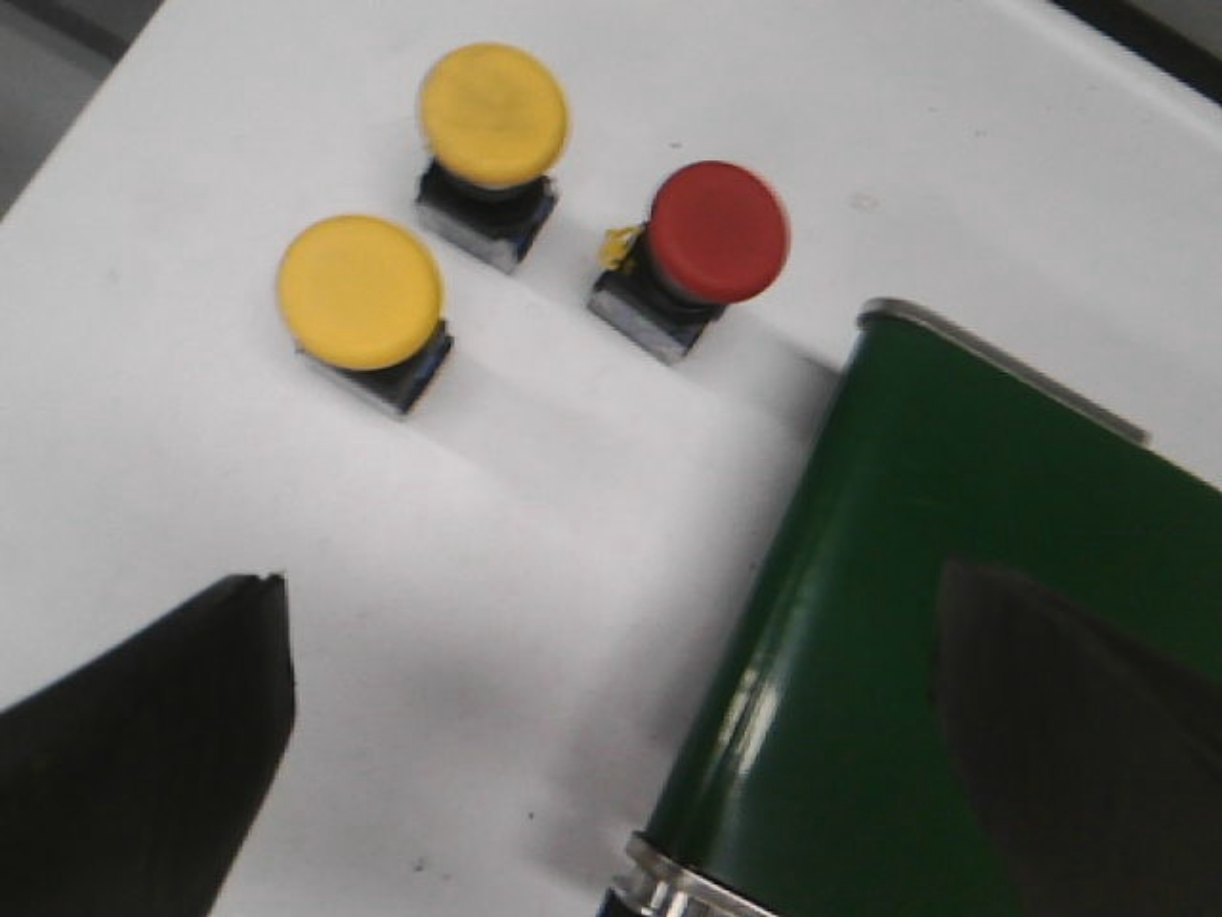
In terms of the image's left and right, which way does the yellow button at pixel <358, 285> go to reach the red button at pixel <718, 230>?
right
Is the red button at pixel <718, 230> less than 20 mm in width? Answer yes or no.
No
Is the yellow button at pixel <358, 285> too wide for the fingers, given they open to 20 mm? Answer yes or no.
Yes
